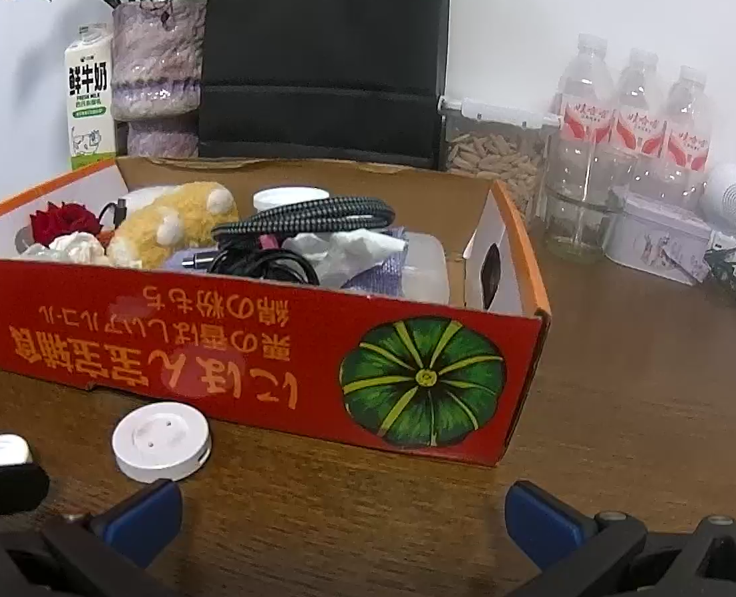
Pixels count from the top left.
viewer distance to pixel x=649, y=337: 316 mm.
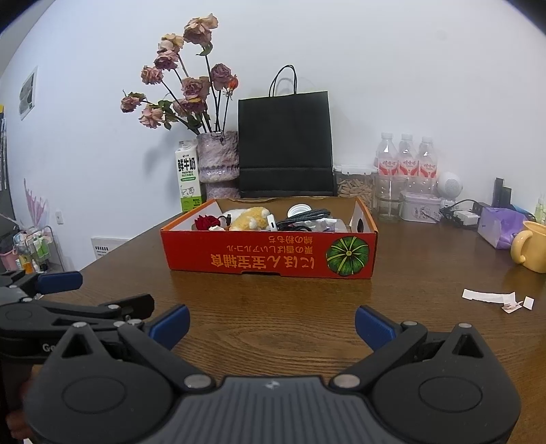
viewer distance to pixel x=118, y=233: 1083 mm.
